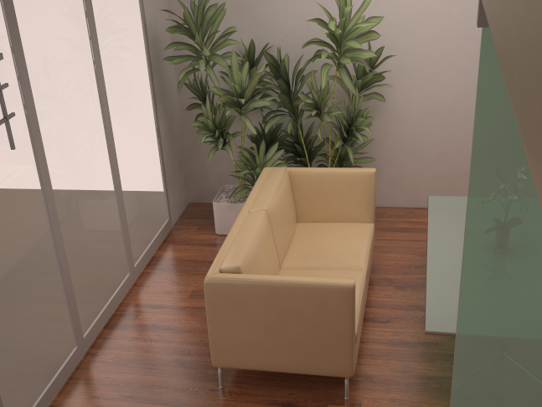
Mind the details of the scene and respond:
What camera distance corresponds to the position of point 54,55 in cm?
452

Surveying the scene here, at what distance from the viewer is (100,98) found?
5.19 metres

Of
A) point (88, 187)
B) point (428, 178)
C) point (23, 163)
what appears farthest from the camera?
point (428, 178)

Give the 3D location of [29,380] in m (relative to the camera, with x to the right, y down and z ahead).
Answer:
(-1.43, 1.04, 4.21)

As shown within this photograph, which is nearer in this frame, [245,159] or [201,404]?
[201,404]

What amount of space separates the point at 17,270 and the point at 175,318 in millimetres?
1526

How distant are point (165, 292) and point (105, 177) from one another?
40.8 inches

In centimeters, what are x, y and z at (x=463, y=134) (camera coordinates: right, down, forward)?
(164, -58, 654)

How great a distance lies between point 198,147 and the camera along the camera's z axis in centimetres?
705

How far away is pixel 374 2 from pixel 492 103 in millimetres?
4980

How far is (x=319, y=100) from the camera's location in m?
5.72

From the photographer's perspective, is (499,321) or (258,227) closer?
(499,321)

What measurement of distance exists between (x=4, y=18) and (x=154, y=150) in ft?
7.89

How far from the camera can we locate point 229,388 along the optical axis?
4.53m

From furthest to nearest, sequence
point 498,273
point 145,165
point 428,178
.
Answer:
point 428,178, point 145,165, point 498,273

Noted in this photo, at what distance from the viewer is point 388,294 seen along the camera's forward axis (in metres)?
5.50

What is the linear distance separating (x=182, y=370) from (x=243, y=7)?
3246 millimetres

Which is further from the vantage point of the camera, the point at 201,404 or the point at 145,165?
the point at 145,165

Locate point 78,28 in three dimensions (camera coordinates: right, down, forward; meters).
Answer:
(-1.25, -1.13, 4.85)

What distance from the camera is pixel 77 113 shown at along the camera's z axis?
4831 mm

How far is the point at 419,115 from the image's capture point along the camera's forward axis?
21.5ft

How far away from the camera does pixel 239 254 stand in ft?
14.4

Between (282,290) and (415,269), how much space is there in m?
1.97
